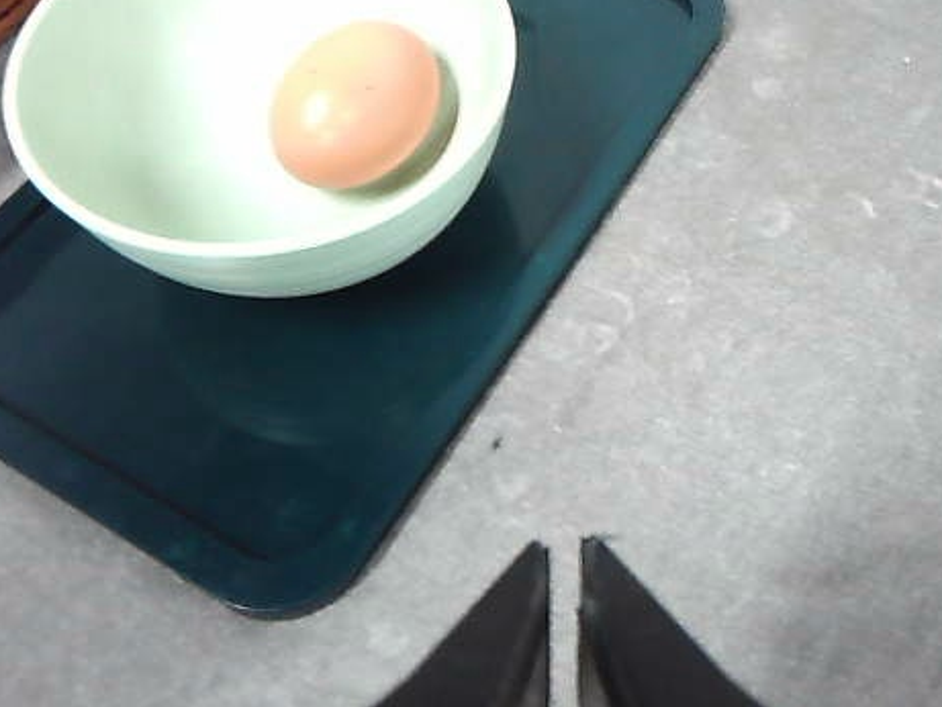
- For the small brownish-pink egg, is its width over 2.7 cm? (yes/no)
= yes
